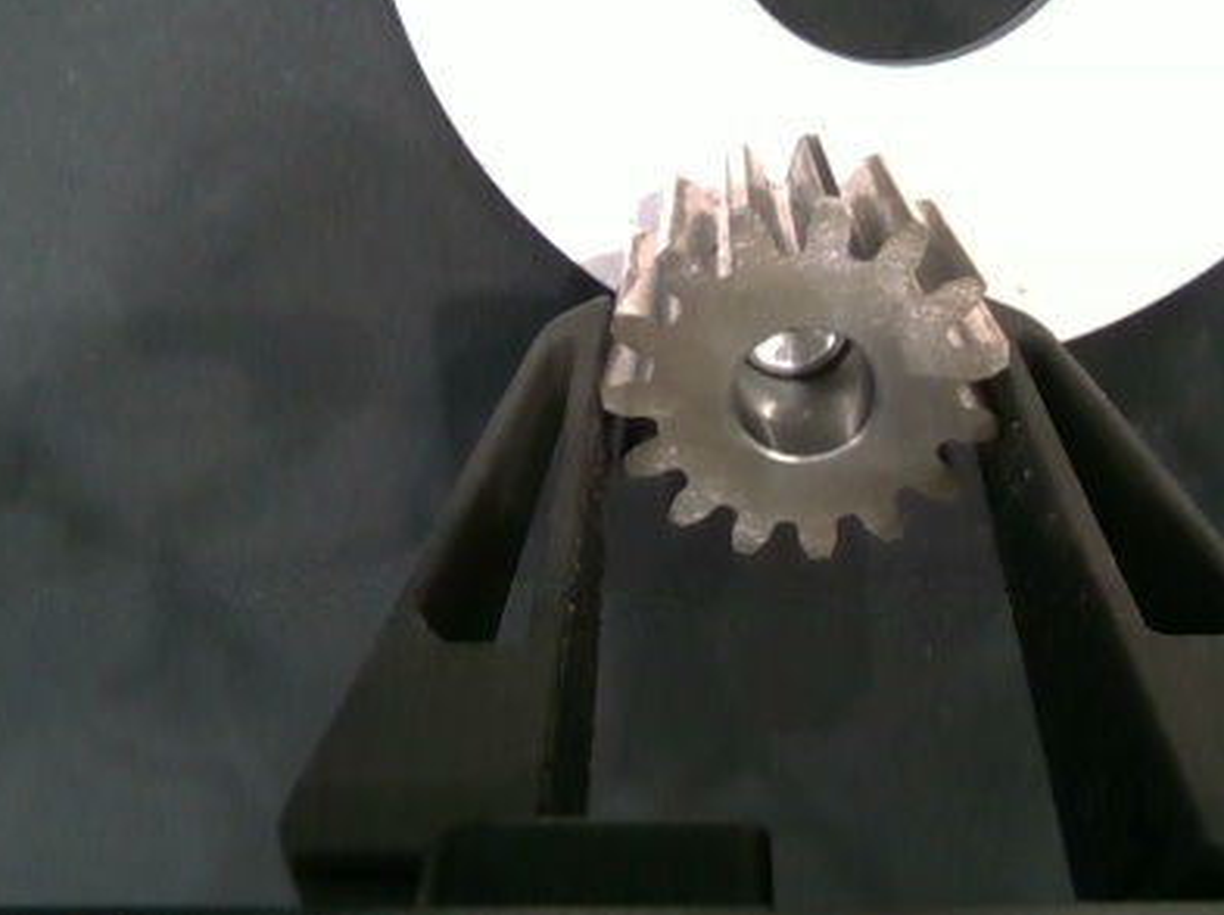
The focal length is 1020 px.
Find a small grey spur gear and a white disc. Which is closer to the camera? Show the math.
Small grey spur gear: pixel (826, 387), depth ~ 11.1 cm
White disc: pixel (1119, 138), depth ~ 13.4 cm
Comparison: 11.1 < 13.4
Answer: small grey spur gear
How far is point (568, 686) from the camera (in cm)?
7.6
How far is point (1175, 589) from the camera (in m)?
0.086
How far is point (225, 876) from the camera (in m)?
0.210
